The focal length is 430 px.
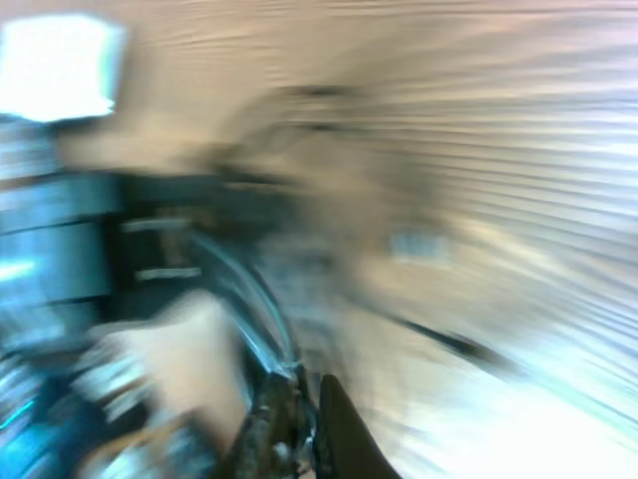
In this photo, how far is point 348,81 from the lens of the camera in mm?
349

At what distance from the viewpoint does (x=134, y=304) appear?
0.566 ft

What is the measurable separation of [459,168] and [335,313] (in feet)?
0.55

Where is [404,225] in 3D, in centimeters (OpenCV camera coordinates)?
(6.4, -1.0, 32.1)

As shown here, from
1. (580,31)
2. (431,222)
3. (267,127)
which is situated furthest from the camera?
(267,127)

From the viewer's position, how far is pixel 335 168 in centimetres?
36.7

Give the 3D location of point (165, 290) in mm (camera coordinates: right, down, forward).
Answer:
(-64, 21, 181)

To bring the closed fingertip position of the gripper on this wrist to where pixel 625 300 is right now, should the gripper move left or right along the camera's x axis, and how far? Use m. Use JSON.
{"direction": "right", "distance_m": 0.161}

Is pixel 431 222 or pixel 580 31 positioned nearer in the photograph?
pixel 580 31

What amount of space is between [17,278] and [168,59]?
0.50 meters

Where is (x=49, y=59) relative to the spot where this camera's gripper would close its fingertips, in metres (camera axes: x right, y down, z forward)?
(-0.107, -0.107, 0.075)

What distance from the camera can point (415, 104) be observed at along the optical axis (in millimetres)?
306

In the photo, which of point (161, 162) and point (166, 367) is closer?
point (161, 162)

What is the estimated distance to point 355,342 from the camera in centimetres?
36.6

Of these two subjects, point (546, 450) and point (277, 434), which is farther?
point (546, 450)

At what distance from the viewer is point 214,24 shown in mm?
488

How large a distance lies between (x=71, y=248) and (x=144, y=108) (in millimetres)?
558

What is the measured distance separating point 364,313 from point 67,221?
9.69 inches

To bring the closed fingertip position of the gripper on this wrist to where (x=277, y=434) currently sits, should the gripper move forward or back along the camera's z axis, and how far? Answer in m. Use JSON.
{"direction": "back", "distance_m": 0.028}

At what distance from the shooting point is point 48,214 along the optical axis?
15.9 centimetres

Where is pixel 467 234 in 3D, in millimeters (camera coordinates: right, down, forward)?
(98, -3, 285)

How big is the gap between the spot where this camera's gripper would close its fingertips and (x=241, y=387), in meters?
0.45

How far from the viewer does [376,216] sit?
0.34m

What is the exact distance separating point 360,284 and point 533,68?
7.71 inches

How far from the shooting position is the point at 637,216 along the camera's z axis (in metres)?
0.22

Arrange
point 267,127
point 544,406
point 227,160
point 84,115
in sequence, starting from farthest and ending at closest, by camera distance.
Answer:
point 227,160 → point 267,127 → point 544,406 → point 84,115

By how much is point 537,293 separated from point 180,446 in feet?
1.71
